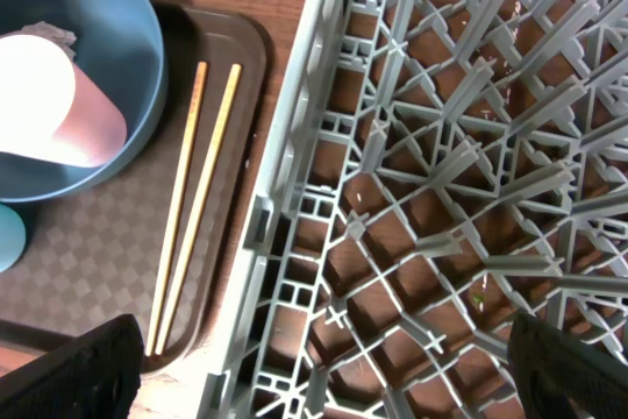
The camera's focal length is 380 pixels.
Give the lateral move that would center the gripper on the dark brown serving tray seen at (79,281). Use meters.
Best guess: 0.192 m left.
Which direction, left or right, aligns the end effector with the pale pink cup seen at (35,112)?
Left!
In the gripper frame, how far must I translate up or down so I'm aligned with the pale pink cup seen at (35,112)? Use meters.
Move 0.030 m up.
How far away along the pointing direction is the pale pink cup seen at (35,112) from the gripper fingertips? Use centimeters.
Around 15.8 cm forward.
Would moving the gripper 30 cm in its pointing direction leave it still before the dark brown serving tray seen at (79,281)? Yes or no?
no
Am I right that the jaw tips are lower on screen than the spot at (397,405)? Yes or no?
No.
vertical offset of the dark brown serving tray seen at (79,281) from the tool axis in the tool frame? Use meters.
It's 0.107 m down in the gripper's frame.
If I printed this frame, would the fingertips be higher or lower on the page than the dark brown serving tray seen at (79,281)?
The fingertips are lower in the frame.
